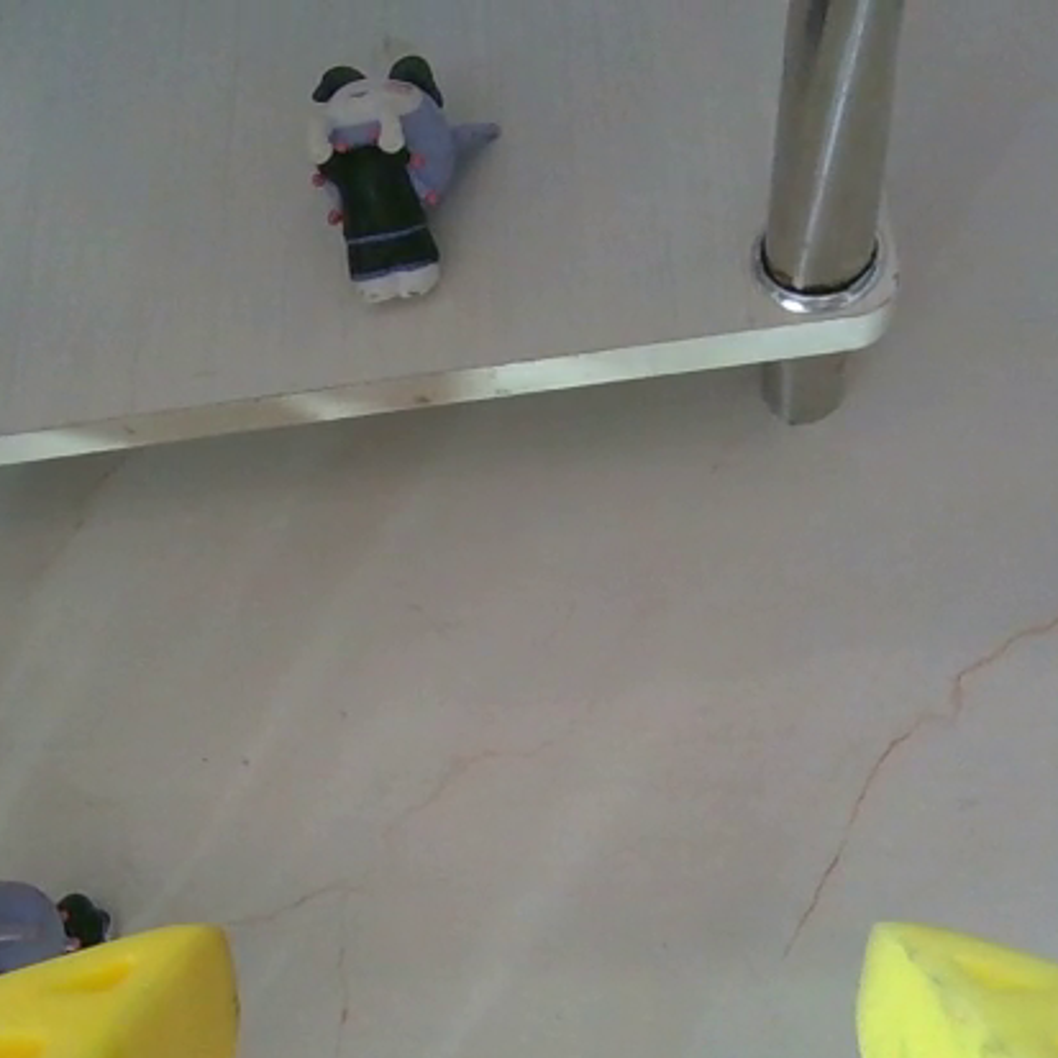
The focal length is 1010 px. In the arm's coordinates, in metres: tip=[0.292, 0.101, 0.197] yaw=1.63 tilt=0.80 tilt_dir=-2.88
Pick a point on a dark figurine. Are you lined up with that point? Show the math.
Dark figurine: pixel (388, 152)
Where the gripper would land if lowered straight down: (679, 956)
Error right in the image ≈ -0.056 m
Error up in the image ≈ 0.183 m
Image right, in the arm's axes = (cos(yaw), sin(yaw)) = (cos(1.63), sin(1.63)) = (-0.059, 0.998)
Image up, in the arm's axes = (-sin(yaw), cos(yaw)) = (-0.998, -0.059)
Move = error right × image right + error up × image up = -0.056 × (-0.059, 0.998) + 0.183 × (-0.998, -0.059) = (-0.179, -0.067) m
Goal = tip + move = (0.292, 0.101) + (-0.179, -0.067) = (0.113, 0.034) m
Distance to move = √((-0.179)² + (-0.067)²) = 0.191 m
Lined up (within 0.02 m)? 0.191 ≥ 0.02, so no
